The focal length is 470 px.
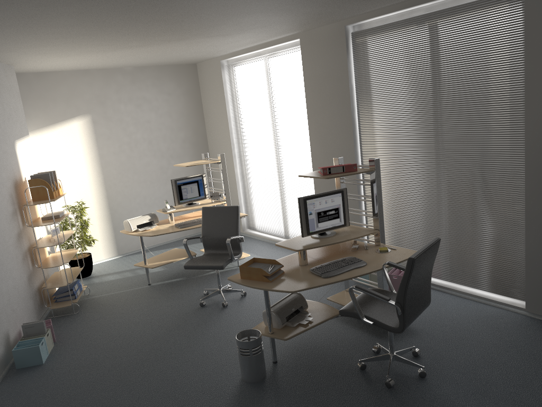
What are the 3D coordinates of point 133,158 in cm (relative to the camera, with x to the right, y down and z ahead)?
(-226, -74, 772)

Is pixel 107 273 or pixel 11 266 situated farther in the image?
pixel 107 273

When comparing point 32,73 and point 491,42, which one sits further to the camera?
point 32,73

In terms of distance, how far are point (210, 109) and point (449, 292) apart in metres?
5.06

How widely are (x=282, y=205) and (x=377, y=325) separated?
3.87 m

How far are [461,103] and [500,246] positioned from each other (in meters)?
1.42

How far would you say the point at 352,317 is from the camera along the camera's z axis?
3614 mm

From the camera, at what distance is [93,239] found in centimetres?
701

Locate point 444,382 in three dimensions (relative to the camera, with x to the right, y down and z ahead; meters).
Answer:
(1.29, 1.33, 3.50)

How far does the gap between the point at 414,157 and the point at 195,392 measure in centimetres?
322

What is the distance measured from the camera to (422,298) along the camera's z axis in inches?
139

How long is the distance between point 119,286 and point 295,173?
2893mm

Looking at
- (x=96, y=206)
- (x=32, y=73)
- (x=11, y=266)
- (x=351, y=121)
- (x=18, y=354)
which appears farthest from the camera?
(x=96, y=206)

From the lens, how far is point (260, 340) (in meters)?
3.76

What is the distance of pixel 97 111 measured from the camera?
7306mm

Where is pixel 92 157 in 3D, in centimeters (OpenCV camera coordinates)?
(-279, -72, 733)

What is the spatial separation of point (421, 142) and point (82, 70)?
5.12 metres

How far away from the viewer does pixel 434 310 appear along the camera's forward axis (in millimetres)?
4622

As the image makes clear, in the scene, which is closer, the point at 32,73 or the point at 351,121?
the point at 351,121

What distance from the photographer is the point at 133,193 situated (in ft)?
25.5

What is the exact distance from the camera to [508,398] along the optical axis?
3249mm

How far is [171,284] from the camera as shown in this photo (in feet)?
20.3

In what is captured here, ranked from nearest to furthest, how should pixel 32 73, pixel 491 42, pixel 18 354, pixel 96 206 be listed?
pixel 491 42, pixel 18 354, pixel 32 73, pixel 96 206
